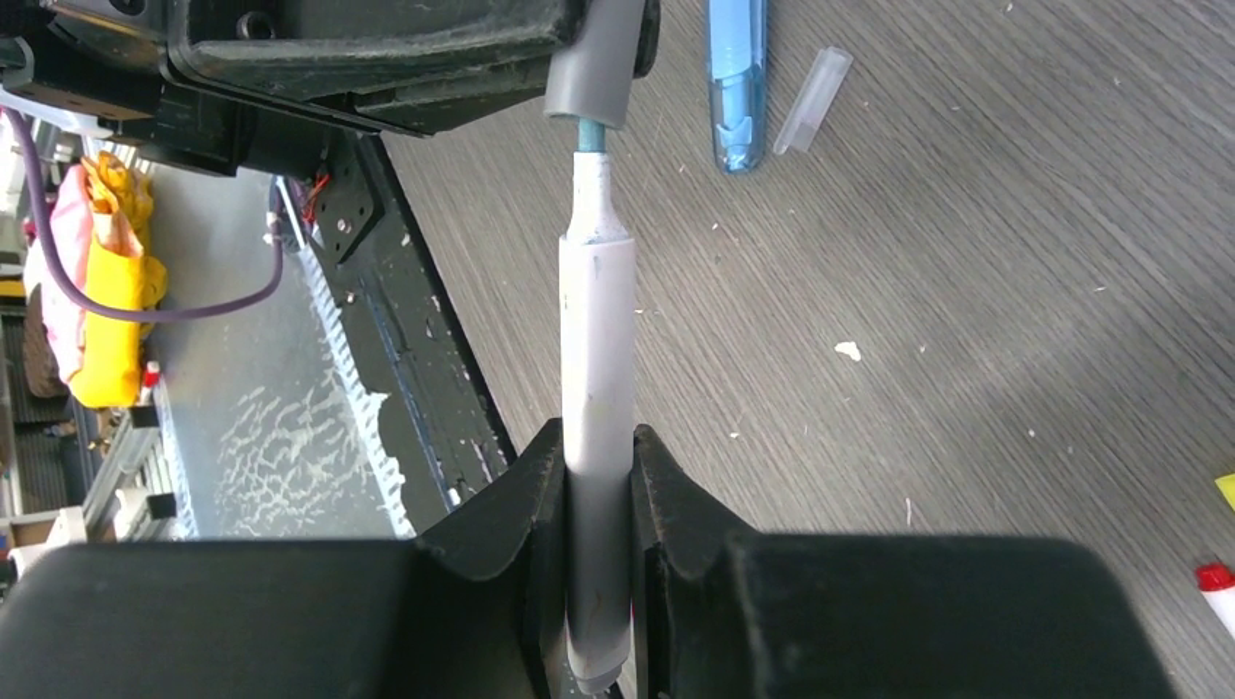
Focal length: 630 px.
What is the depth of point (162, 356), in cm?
72.8
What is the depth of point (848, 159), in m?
0.250
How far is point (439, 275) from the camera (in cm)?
42.4
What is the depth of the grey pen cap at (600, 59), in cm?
8.9
